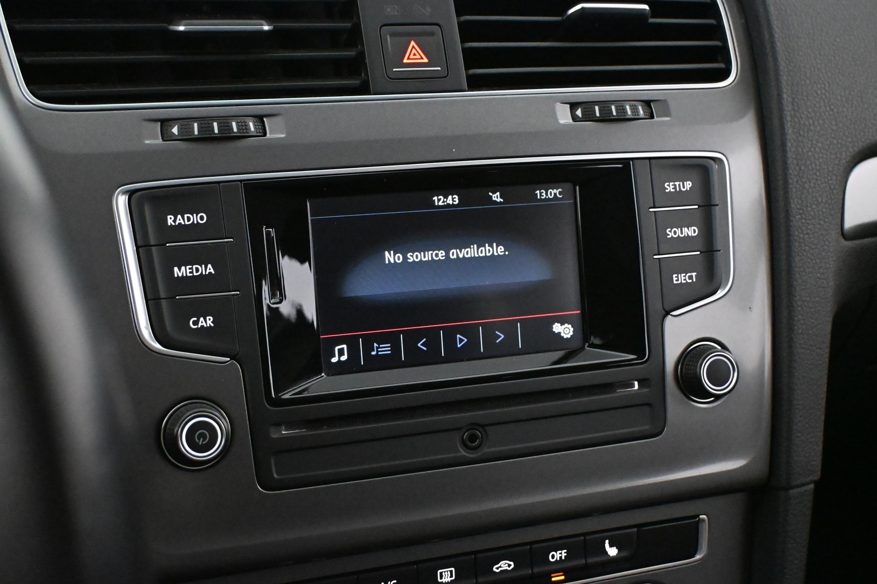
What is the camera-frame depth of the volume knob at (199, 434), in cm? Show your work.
Edge pixels: (161, 434), (230, 434)
True size across the line of sight ≈ 2.4 cm
Apparent size = 230 − 161 = 69 px
Focal length ≈ 1200 px
Distance from the camera = focal length × true size ÷ apparent size = 1200 × 2.4 ÷ 69 = 41.7 cm
